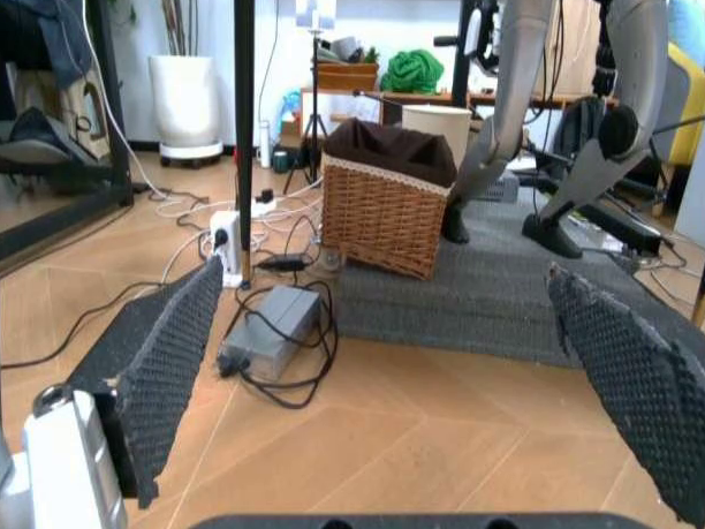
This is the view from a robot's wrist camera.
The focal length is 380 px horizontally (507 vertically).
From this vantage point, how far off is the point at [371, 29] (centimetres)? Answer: Somewhere near 234.8 cm.
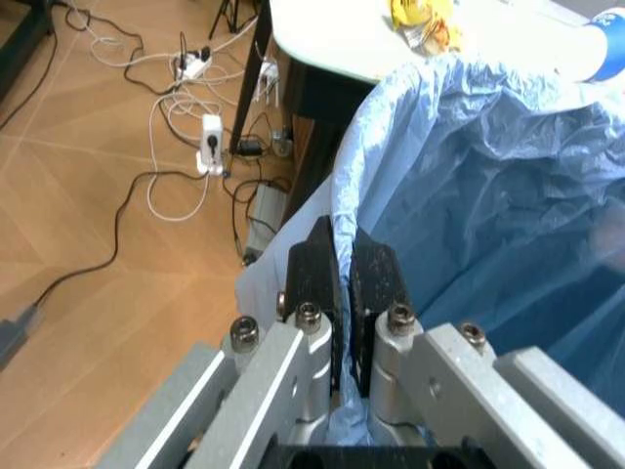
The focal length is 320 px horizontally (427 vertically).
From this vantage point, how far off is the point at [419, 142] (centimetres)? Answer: Somewhere near 15.9 cm.
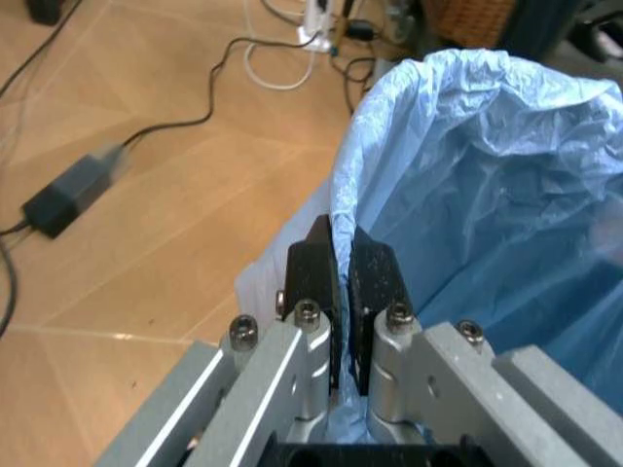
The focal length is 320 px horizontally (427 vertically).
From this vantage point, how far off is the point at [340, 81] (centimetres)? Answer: Somewhere near 92.0 cm.
